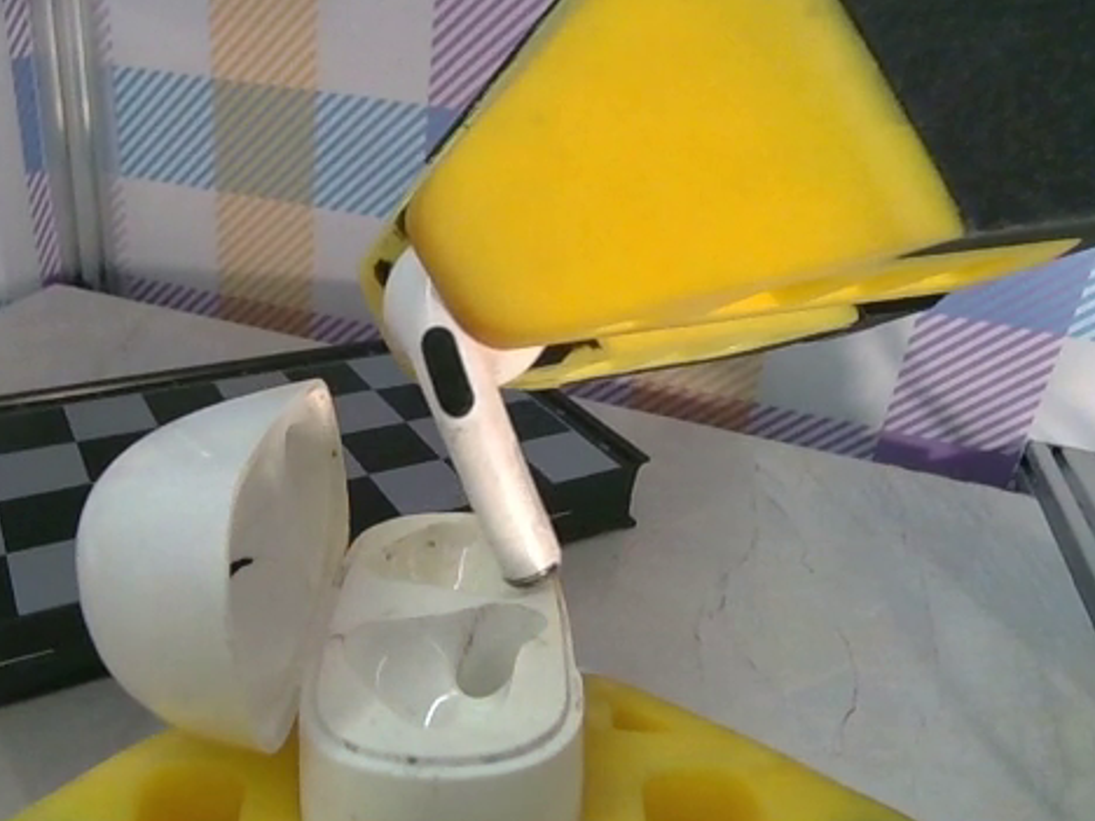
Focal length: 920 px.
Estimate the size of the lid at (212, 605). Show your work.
Physical size: about 2.5 cm
Endpoints: (212, 408), (212, 737)
Apparent size = 737 - 408 = 329 px
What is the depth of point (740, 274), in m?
0.070
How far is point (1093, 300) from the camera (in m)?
0.566
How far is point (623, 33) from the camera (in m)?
0.068
